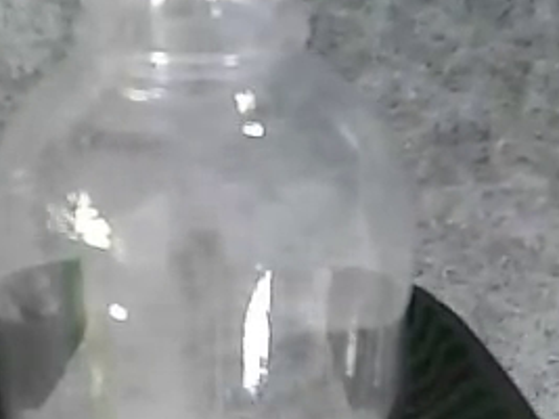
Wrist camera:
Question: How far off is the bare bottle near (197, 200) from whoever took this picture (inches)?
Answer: approx. 4.8 in

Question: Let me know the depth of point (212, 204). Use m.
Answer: approx. 0.123 m

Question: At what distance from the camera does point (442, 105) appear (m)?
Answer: approx. 0.139 m

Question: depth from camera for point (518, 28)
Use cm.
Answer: approx. 13.3 cm

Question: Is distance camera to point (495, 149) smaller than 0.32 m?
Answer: yep

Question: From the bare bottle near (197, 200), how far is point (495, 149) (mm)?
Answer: approx. 48 mm

